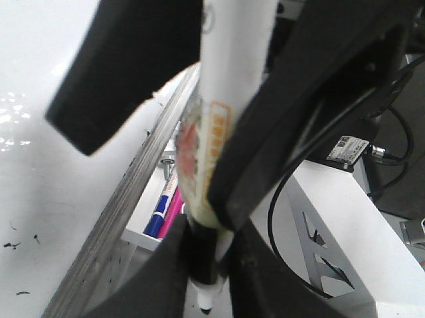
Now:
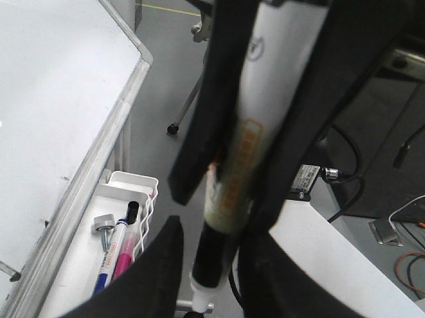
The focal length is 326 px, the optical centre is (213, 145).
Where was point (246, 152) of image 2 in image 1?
moved
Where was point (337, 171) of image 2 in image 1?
[383, 151]
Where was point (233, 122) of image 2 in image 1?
moved
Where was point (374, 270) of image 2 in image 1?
[400, 245]
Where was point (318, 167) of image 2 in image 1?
[367, 143]
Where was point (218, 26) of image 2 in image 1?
moved
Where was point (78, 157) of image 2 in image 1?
[170, 91]
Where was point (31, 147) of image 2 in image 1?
hidden
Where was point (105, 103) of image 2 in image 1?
hidden
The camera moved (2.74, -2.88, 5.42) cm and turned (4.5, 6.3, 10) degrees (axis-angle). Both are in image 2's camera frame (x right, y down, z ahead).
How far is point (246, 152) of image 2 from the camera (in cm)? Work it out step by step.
Same point in image 1: it moved, so can't triangulate
Estimated depth ~ 8.7 cm
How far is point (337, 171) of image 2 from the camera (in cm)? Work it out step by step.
Same point in image 1: (383, 151)
Lens distortion: small
Without the rotation = (383, 151) rotated by (-4.5, -6.3, -10) degrees = (341, 150)
Parallax in y = 150 - 171 = -21 px
Pixels from centre = 150 - 145 = 5 px
Depth = (focal length * move down - pixels from centre * move ahead) / parallax = (326 * (-2.88) - 5 * 5.42) / (-21) = (-938.88 - 27.1) / (-21) = -965.98 / (-21) = 46.0 cm
